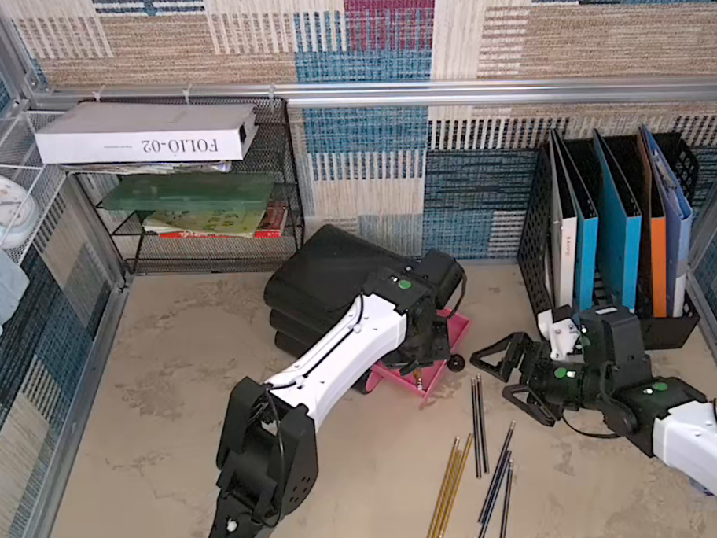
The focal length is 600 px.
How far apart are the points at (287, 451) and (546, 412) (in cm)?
37.1
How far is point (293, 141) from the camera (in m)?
1.023
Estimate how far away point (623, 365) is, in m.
0.664
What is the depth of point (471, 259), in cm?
126.9
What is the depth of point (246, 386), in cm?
60.1
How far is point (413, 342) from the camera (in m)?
0.791
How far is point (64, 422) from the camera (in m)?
1.064
